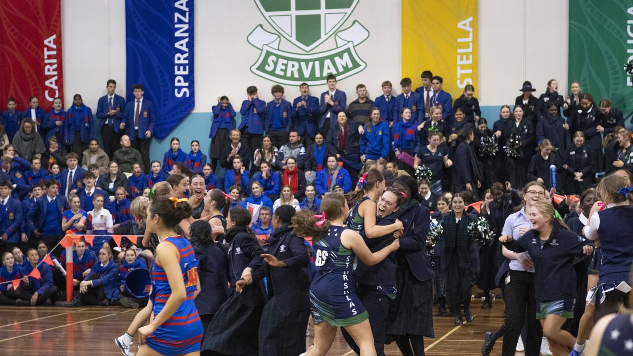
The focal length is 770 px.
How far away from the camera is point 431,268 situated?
264 inches

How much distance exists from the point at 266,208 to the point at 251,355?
6890 mm

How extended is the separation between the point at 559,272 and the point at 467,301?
15.2 ft

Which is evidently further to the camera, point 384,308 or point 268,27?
point 268,27

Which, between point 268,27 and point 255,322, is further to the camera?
point 268,27

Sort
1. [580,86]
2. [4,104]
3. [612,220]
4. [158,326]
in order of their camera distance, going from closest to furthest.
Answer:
[158,326] < [612,220] < [580,86] < [4,104]

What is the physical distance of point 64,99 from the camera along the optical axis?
779 inches

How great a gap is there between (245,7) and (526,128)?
7612 millimetres

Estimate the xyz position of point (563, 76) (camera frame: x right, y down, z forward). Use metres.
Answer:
(5.38, -2.21, 16.91)

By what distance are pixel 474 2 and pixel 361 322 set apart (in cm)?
1291

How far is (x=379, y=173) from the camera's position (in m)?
6.52

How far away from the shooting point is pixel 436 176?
1481 centimetres

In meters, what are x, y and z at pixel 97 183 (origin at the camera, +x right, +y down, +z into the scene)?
(-4.61, 0.12, 16.33)

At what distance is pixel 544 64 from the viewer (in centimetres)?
1705

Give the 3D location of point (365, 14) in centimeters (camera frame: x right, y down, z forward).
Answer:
(116, -386, 1823)

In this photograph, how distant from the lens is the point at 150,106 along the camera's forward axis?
1875 centimetres

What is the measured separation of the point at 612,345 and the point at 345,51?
52.9ft

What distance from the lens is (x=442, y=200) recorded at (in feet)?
37.3

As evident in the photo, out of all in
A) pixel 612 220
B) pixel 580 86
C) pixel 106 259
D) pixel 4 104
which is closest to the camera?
pixel 612 220

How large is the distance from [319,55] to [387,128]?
357 cm

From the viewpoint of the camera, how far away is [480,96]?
17.4m

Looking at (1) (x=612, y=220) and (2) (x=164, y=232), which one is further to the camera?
(1) (x=612, y=220)

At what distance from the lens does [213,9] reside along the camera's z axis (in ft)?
62.7
